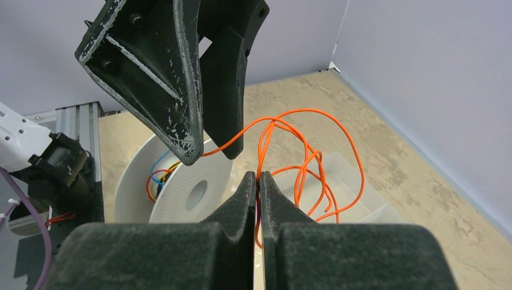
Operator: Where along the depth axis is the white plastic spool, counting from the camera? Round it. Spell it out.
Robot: Forty-three centimetres.
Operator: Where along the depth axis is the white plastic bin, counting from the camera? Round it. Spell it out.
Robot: Fifty-seven centimetres.
